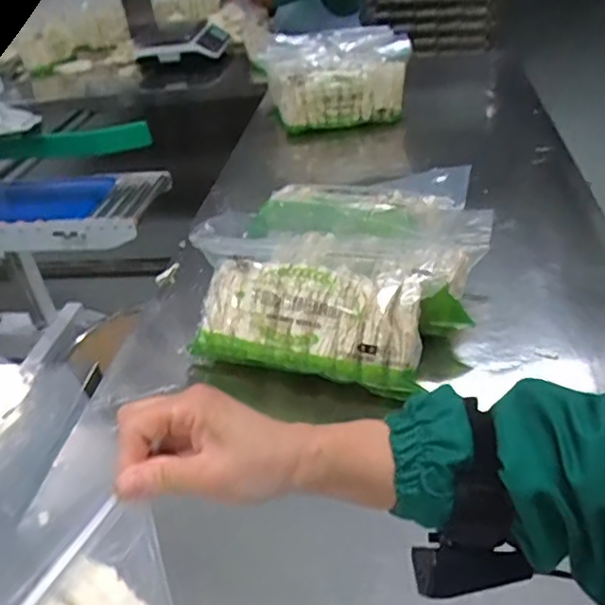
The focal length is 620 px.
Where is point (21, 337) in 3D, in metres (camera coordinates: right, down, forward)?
(-0.998, 0.122, 2.195)

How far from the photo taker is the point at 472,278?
0.964 m

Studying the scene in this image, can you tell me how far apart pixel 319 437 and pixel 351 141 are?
138.1cm

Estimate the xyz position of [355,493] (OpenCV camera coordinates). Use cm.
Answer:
(3.3, 11.8, 38.0)

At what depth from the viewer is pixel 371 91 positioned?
1588mm

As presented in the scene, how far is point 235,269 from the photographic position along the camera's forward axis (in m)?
0.874

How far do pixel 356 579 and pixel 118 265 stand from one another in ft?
8.015

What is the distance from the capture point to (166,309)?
1.043m

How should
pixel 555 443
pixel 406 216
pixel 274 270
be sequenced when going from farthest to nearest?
pixel 406 216 → pixel 274 270 → pixel 555 443

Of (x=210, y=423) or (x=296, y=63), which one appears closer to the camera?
(x=210, y=423)

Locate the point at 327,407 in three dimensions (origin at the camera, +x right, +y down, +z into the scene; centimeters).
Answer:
(3.5, 14.9, 87.4)

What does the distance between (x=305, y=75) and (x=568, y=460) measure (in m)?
1.403

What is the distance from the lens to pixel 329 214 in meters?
1.017

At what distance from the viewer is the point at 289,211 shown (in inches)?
41.46

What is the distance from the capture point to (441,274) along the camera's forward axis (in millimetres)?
861

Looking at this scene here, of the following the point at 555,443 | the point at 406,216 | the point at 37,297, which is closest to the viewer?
the point at 555,443

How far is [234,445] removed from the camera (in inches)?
13.84

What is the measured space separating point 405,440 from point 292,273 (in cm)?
48.4

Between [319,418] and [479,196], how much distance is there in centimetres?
58.0

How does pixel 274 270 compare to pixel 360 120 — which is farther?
pixel 360 120

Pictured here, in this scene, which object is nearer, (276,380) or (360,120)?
(276,380)

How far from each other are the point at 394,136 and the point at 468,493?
136.3 cm

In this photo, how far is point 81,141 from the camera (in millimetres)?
1676
